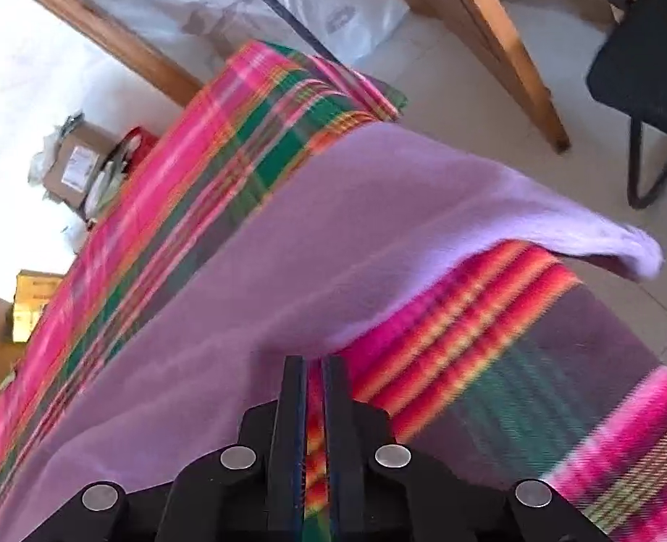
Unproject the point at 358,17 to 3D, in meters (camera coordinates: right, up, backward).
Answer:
(0.106, 0.982, -1.536)

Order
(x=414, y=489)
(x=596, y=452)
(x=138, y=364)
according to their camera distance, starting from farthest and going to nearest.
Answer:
(x=138, y=364) > (x=596, y=452) > (x=414, y=489)

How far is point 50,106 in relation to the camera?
1.053 meters

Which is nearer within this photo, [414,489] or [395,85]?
[414,489]

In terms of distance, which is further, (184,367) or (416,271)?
(184,367)

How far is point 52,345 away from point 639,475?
53.9 centimetres

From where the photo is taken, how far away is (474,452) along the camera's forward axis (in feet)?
0.385

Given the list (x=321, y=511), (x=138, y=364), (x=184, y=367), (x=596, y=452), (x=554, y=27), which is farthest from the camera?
(x=554, y=27)

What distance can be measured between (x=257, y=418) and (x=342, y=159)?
137mm

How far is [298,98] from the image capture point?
283 millimetres

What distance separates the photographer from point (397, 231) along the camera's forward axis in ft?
0.527

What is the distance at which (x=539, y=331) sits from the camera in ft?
0.394

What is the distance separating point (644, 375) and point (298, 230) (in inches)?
5.94

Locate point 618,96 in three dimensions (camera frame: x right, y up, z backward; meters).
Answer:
(0.370, 0.219, -0.459)

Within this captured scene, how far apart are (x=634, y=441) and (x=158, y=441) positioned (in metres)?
0.195

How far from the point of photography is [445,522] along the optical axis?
0.063 meters

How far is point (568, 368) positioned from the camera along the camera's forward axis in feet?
0.360

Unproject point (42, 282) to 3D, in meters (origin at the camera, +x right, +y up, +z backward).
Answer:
(-0.989, -0.051, -1.293)

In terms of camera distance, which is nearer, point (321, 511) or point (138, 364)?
point (321, 511)

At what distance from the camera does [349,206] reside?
185 millimetres

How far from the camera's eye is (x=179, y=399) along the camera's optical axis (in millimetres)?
193

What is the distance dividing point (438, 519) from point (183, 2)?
162.1 centimetres

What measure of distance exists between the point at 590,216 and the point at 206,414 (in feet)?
0.556
